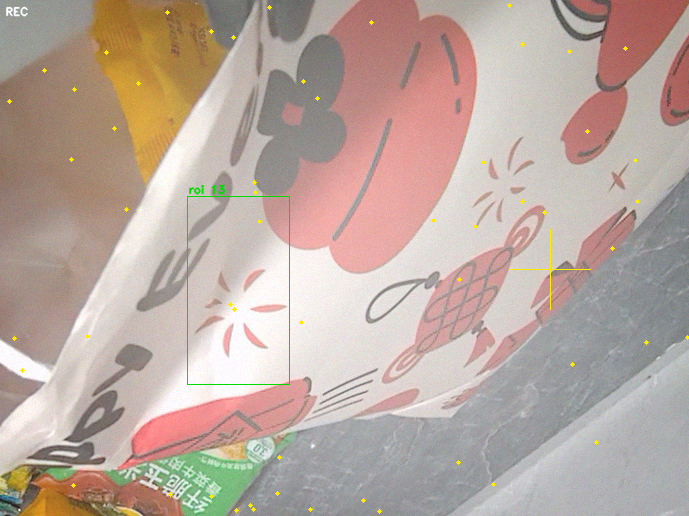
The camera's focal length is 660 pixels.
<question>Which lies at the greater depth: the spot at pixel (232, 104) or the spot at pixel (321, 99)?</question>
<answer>the spot at pixel (321, 99)</answer>
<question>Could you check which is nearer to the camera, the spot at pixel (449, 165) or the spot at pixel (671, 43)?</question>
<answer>the spot at pixel (449, 165)</answer>
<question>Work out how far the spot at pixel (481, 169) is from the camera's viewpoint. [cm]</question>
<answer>16.3cm</answer>
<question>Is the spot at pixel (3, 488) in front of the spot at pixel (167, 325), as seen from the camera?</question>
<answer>no</answer>
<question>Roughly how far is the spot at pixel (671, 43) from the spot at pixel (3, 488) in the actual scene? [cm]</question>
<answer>43.0cm</answer>
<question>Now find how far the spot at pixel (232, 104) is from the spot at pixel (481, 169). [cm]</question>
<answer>8.3cm</answer>
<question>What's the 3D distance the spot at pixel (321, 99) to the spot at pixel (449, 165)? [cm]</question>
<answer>4.1cm</answer>
